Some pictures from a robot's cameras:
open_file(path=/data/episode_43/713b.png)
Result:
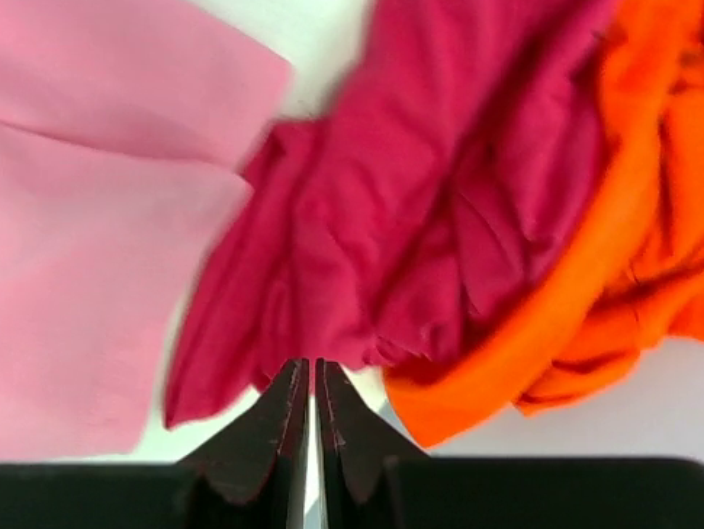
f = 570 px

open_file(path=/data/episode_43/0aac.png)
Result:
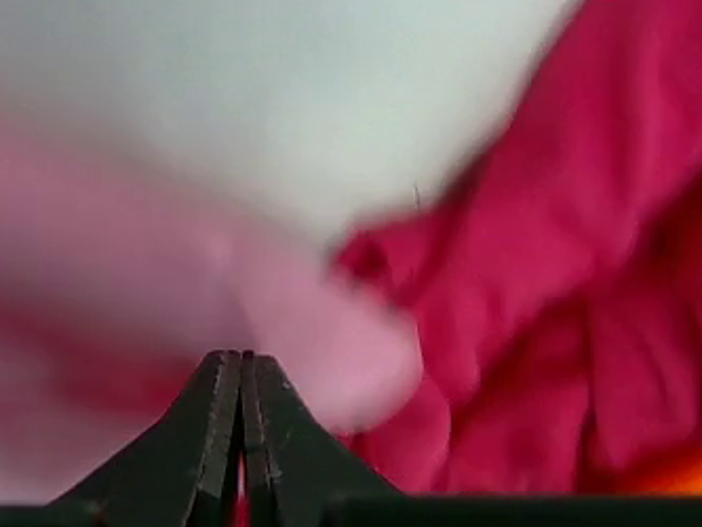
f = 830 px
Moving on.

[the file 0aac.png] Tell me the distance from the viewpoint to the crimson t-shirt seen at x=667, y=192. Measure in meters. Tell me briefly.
About 0.21 m from the camera.
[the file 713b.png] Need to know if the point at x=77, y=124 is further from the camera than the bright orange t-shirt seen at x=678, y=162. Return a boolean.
false
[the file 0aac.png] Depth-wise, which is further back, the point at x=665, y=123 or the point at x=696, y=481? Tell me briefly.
The farther one is the point at x=696, y=481.
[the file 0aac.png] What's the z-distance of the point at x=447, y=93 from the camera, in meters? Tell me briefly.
About 0.18 m from the camera.
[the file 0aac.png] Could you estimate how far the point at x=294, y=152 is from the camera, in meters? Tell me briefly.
That's 0.16 m.
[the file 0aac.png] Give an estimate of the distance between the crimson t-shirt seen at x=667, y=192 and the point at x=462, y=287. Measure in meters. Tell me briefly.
roughly 0.05 m
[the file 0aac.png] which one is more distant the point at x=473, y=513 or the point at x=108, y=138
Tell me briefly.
Farther: the point at x=108, y=138
